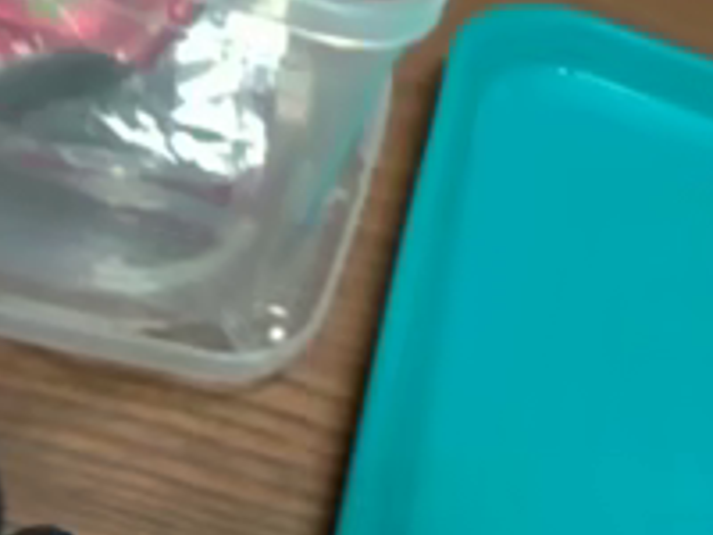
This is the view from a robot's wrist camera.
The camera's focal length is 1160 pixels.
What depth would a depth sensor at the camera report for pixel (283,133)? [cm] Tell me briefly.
23.3cm.
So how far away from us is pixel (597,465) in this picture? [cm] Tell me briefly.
27.6cm.
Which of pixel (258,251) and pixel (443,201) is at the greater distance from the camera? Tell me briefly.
Pixel (443,201), by depth.
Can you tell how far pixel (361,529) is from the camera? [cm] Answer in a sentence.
The depth is 24.0cm.
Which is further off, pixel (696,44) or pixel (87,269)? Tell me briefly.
Probably pixel (696,44).
